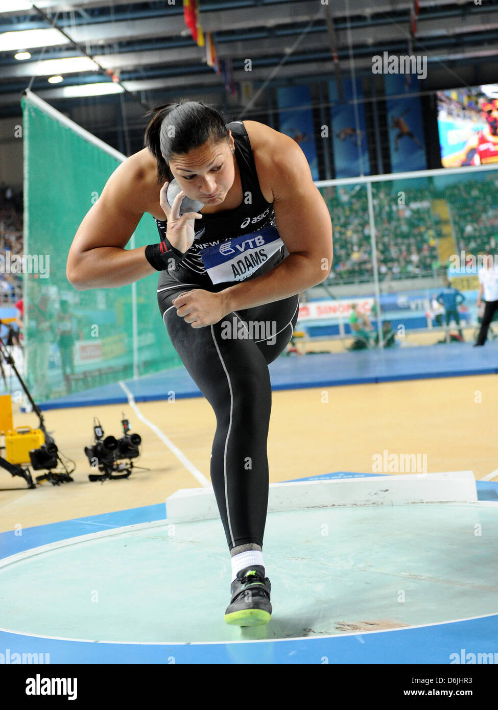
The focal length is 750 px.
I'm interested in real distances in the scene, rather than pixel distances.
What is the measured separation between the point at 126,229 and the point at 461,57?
58.0ft

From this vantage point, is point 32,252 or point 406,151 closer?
point 32,252

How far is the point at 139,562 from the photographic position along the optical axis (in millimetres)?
2443

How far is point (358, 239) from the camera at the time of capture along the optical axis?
12.6 metres

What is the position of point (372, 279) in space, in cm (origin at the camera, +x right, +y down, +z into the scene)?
(206, -127, 1252)

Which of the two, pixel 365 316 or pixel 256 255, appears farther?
pixel 365 316

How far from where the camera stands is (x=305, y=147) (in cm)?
1986

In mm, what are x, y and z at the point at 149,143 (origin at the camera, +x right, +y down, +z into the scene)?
(-252, -536, 1896)

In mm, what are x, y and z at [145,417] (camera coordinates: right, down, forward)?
(-987, 598, 7160)

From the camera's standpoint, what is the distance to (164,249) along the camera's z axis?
187 centimetres

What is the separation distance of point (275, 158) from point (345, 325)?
11084mm

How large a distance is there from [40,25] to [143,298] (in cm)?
464

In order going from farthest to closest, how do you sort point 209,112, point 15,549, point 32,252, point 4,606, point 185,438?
1. point 32,252
2. point 185,438
3. point 15,549
4. point 4,606
5. point 209,112

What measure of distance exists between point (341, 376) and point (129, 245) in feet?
13.0

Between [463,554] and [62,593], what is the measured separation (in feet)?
3.94

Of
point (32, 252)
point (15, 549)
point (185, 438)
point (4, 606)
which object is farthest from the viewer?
point (32, 252)

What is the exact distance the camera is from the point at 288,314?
2.35 meters

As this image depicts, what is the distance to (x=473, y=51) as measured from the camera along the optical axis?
17344 mm

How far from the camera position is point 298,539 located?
2.62m

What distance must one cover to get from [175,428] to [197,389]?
285 cm

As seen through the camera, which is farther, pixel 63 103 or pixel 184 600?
pixel 63 103

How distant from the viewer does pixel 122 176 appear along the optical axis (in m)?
1.96

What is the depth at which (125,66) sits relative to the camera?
48.4 feet
